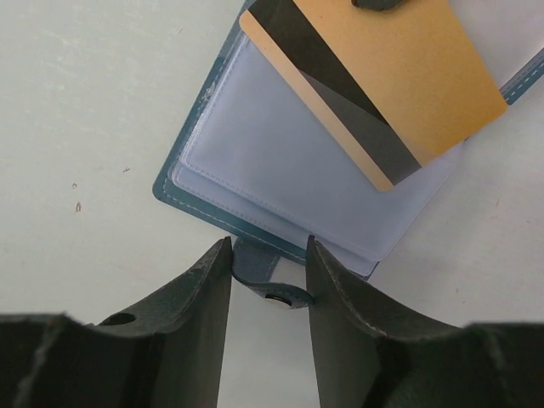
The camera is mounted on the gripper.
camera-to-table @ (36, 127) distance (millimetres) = 133
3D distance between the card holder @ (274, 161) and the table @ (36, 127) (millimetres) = 88
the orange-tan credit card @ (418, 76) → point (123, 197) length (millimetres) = 119
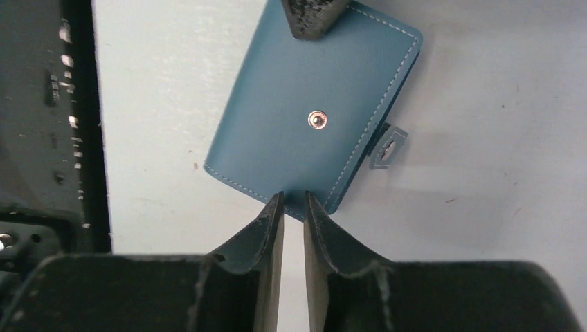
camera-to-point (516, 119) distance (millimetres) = 163
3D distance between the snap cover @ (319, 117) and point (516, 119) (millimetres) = 112
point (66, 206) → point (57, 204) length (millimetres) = 6
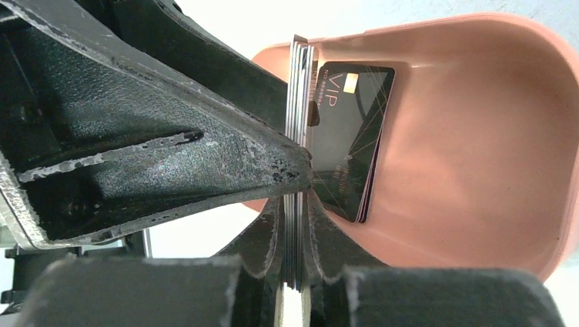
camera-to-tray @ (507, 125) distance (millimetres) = 132
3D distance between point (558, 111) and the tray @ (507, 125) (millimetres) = 17
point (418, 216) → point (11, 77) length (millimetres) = 161
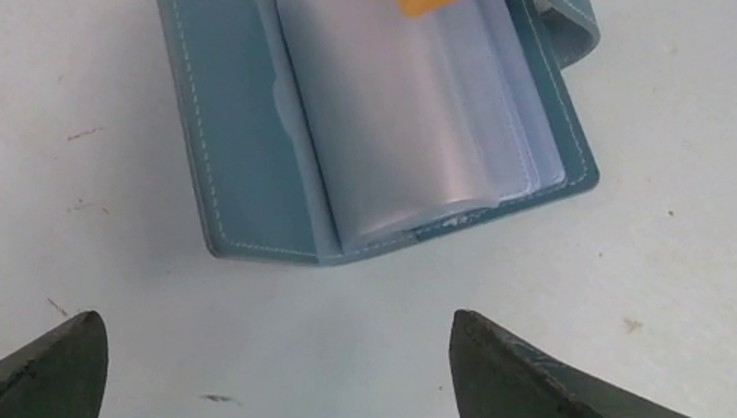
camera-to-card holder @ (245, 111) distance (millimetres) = 185
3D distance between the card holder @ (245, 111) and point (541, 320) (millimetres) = 111
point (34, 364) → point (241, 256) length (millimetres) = 64
